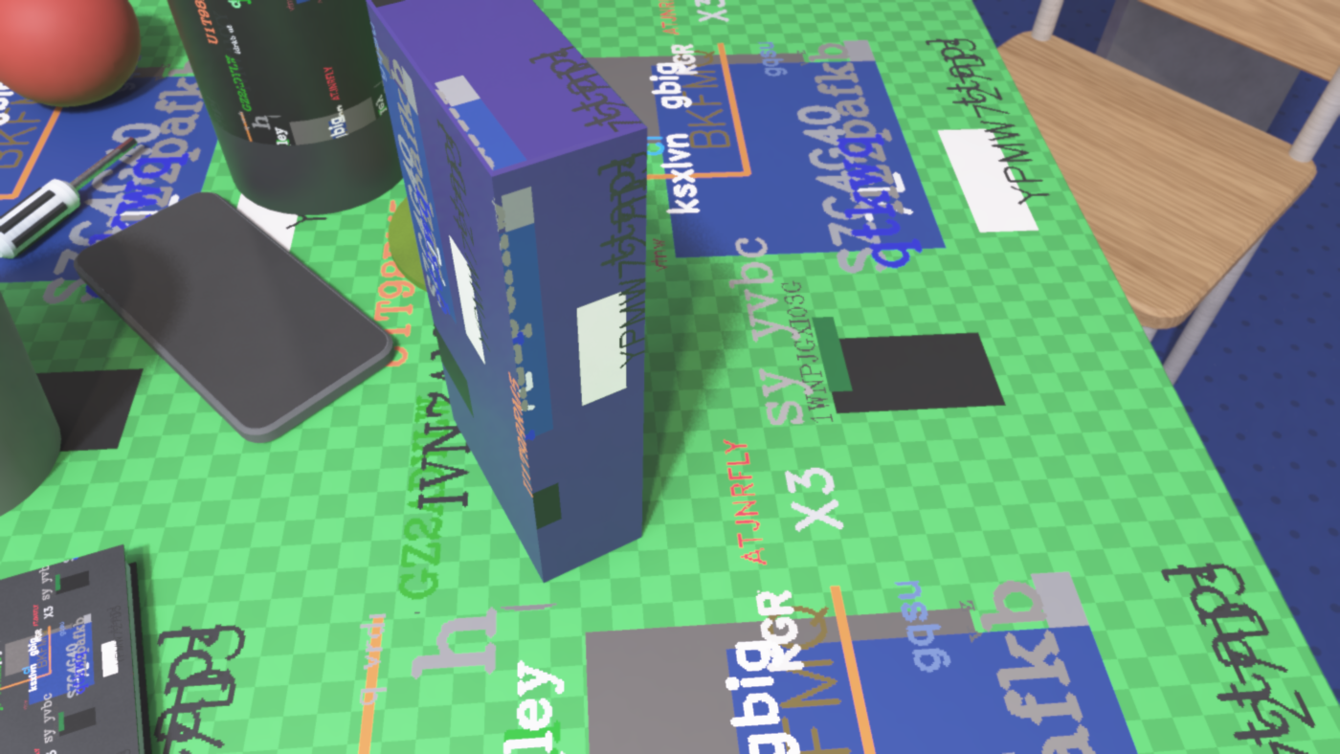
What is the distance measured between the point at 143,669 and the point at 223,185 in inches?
9.83

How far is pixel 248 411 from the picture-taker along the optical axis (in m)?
0.398

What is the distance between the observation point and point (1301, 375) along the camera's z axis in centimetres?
169.7

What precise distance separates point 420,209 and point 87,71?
11.75 inches

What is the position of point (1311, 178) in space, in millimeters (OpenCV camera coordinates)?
(803, -249, 1300)

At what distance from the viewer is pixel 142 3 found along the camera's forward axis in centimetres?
60.0

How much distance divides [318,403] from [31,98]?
0.253 metres

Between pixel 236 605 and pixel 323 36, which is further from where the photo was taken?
pixel 323 36

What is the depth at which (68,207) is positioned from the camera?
47.2 centimetres

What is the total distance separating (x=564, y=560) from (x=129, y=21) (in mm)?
369

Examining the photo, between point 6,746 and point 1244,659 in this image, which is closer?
point 6,746

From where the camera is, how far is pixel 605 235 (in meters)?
0.258

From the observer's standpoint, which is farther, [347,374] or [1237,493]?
[1237,493]

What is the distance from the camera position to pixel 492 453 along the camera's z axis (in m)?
0.356

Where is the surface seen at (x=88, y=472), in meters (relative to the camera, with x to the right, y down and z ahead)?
(-0.217, 0.036, 0.387)

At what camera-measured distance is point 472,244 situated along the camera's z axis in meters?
0.267

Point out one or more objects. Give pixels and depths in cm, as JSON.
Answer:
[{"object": "screwdriver", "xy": [49, 207], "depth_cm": 46.4}]

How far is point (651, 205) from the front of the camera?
0.496 meters
